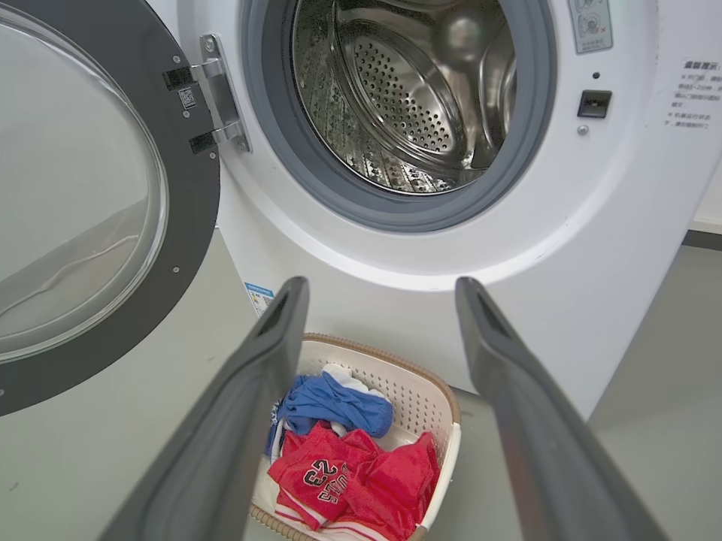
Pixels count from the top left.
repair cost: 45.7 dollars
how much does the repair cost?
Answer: the repair costs 45.7 dollars.
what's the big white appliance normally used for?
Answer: washing clothes
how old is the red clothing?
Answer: i can't tell its age from a photo.
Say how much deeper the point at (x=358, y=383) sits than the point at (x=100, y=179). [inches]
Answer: Approximately 6.5 in
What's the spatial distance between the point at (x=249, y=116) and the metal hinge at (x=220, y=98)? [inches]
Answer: Approximately 1.5 in
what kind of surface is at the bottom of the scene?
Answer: it's a plain, smooth grey-green floor.
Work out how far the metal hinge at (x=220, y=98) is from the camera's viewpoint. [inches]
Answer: Approximately 18.1 in
